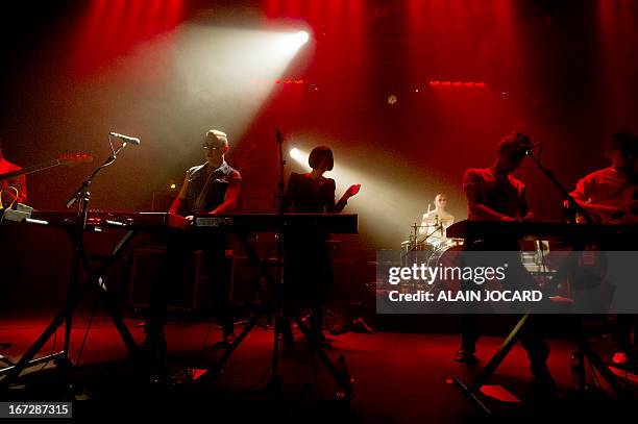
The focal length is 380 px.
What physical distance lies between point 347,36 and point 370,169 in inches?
149

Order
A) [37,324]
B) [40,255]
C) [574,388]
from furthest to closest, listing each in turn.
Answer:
[40,255] > [37,324] > [574,388]

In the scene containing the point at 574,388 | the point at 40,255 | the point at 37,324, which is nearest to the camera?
the point at 574,388

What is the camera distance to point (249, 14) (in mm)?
6344

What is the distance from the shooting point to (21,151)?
6.88 metres

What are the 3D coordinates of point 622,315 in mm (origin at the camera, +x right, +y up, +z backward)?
(2819, -957, -3482)

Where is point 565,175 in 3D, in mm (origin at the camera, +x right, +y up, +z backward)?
(5608, 830, -8539)

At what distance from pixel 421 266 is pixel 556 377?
4.13 meters

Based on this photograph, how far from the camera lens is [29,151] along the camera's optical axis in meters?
6.93

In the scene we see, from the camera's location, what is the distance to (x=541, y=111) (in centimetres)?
838

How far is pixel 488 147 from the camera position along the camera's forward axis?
9.52 m

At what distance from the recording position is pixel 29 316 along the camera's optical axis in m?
5.63

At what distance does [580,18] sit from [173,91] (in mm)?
7415

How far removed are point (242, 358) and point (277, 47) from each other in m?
6.04

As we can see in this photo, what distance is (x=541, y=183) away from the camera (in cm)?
910

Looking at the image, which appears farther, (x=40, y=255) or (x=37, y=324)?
(x=40, y=255)

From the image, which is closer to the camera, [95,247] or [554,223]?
[554,223]

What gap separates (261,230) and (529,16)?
20.7 ft

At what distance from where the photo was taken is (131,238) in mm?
2793

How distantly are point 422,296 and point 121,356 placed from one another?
4.65 meters

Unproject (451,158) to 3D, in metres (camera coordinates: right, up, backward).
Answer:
(3.51, 1.40, -9.91)

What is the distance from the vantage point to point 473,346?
3.62m

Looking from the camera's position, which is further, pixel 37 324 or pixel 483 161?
pixel 483 161
